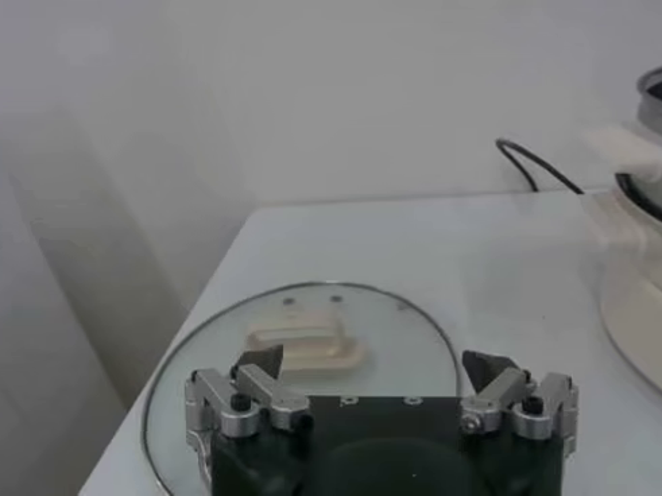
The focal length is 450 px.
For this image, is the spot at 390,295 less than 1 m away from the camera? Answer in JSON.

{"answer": true}

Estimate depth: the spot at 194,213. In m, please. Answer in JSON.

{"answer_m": 0.766}

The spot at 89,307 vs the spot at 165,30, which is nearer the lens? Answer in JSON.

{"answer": "spot at 165,30"}

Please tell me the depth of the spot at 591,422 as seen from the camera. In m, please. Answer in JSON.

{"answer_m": 0.335}

